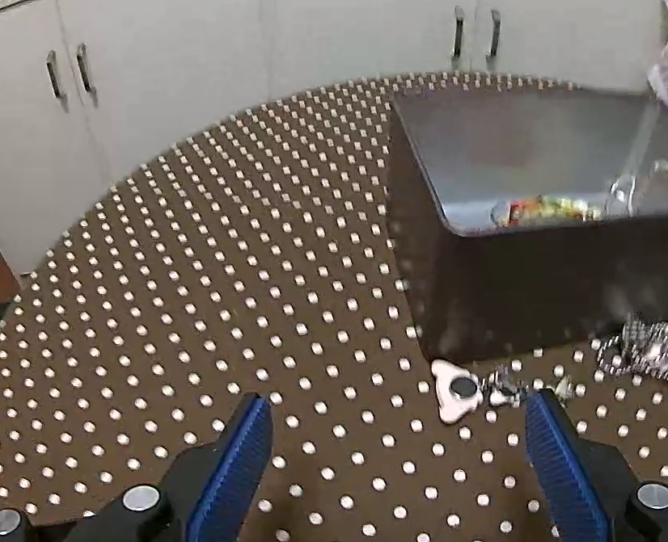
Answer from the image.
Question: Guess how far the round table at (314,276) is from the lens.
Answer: Roughly 220 millimetres.

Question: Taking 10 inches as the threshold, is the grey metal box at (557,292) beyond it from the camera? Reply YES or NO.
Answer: NO

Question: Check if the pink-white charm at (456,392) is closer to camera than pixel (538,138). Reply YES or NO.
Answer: YES

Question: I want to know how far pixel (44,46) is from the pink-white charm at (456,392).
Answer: My estimate is 954 millimetres.

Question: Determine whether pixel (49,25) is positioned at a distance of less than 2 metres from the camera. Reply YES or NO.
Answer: YES

